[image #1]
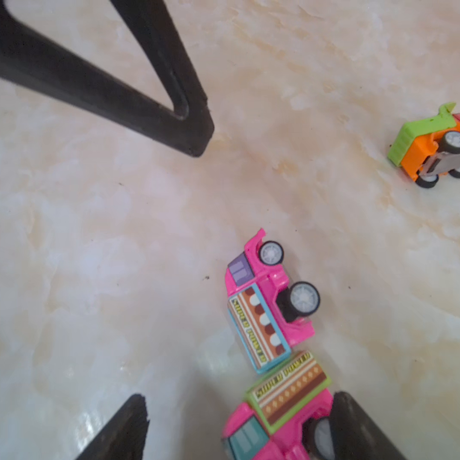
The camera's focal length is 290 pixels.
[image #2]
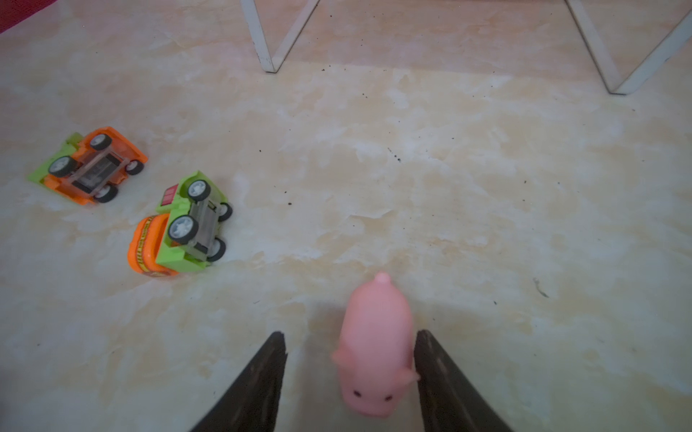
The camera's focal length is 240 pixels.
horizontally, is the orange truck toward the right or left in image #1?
right
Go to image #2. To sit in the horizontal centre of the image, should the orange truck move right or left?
right
